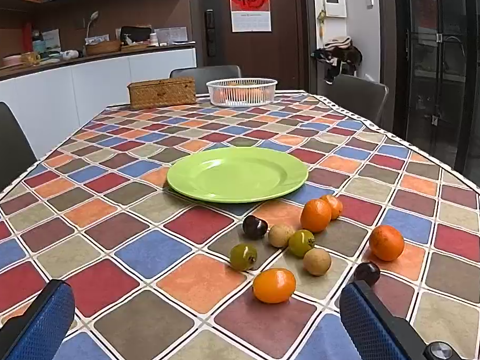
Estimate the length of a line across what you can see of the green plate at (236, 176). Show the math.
Actual span ≈ 21.7 cm
Edge pixels: (166, 176), (308, 173)
Span in the image = √((308 - 166)² + (176 - 173)²) = 142 px
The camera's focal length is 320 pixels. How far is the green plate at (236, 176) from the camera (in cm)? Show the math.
Distance from the camera = focal length · actual span / span in the image = 320 · 21.7 / 142 = 48.9 cm
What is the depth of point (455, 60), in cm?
123.3
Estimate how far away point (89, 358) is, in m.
0.221
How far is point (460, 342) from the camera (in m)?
0.186
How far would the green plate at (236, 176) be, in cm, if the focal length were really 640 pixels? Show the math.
Distance from the camera = focal length · actual span / span in the image = 640 · 21.7 / 142 = 97.8 cm
